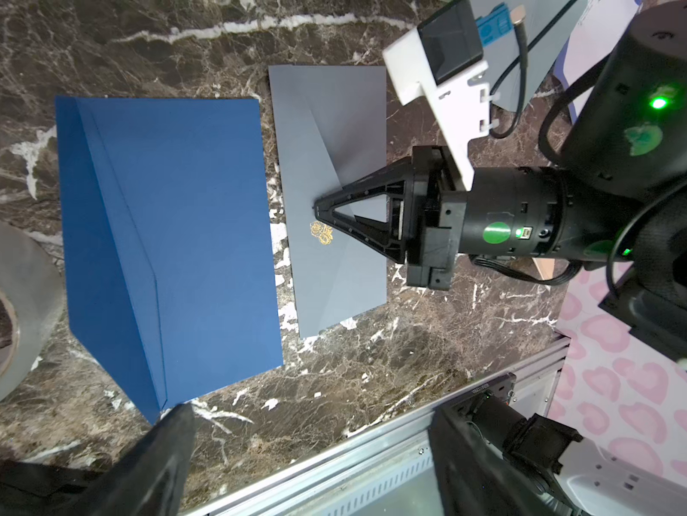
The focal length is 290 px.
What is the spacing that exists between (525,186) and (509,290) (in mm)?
347

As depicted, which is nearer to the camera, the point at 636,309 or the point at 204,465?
the point at 636,309

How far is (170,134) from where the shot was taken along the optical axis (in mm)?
180

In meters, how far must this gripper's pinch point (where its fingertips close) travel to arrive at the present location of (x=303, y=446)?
0.284

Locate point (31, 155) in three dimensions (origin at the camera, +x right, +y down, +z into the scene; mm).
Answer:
(-179, -55, 145)

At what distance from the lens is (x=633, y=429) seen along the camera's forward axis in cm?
62.5

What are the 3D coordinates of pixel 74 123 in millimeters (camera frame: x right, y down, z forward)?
(-156, -73, 150)

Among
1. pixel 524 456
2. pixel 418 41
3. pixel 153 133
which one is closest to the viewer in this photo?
pixel 418 41

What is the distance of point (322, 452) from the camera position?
1.153ft

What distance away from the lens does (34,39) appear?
0.135m

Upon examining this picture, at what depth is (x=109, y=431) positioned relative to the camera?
0.207 m

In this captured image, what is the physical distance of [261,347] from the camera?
26.1cm

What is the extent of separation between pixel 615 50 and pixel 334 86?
6.46 inches

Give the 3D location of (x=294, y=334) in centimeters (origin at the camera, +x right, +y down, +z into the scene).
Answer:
(-5.0, 7.1, 28.0)

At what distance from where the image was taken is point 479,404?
1.631 feet

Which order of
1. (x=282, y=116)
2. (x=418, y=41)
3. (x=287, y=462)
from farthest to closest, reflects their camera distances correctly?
(x=287, y=462)
(x=282, y=116)
(x=418, y=41)

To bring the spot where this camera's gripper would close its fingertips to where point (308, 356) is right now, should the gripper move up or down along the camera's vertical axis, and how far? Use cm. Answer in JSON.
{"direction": "down", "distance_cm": 4.6}

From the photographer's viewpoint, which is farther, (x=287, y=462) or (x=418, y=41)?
(x=287, y=462)

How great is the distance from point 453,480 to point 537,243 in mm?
150

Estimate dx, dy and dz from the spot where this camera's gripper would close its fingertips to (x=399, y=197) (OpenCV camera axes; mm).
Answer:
(49, -90, 114)

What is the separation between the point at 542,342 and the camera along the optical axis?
613mm

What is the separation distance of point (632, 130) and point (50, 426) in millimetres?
376

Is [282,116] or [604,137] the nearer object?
[604,137]

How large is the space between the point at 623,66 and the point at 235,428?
0.350 metres

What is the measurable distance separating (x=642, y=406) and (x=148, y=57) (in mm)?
896

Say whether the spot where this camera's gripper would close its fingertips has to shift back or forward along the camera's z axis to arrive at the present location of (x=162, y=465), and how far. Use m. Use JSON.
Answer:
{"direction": "back", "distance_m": 0.028}

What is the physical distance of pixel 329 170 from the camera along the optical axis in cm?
25.1
